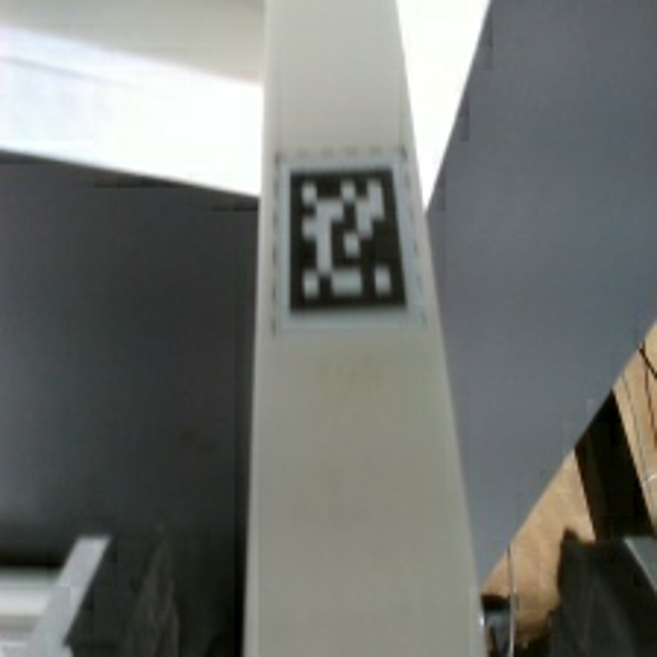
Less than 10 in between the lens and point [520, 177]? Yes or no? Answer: yes
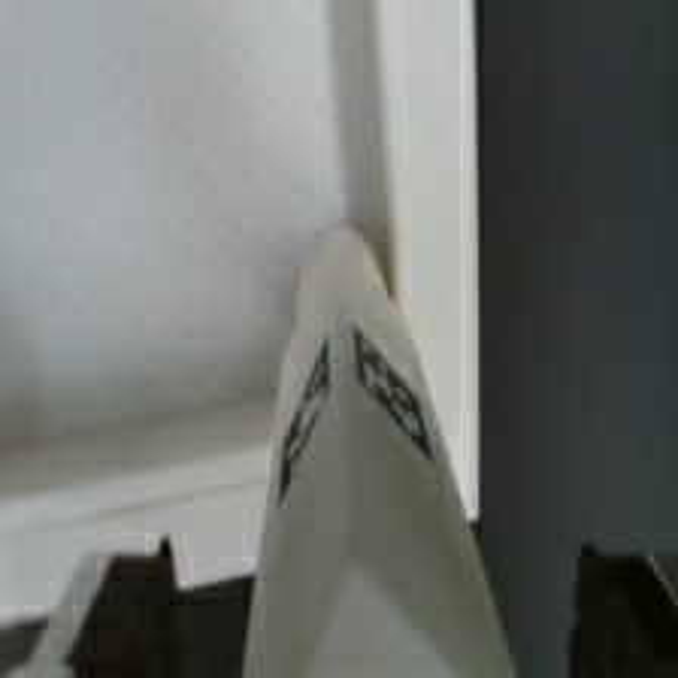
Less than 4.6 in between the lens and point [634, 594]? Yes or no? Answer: yes
